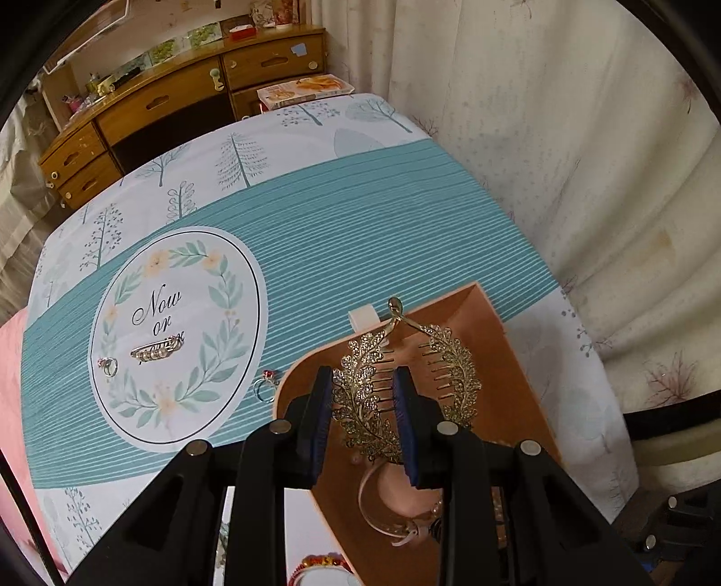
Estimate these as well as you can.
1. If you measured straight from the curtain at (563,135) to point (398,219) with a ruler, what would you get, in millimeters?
Around 249 mm.
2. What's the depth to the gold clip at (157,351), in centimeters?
Estimated at 18 cm.
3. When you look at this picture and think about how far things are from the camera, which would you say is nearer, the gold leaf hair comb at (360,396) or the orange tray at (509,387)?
The gold leaf hair comb, it seems.
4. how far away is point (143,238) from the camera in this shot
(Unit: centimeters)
Somewhere near 23 cm.
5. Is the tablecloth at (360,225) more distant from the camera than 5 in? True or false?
true
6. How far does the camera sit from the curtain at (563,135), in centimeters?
22 cm from the camera.
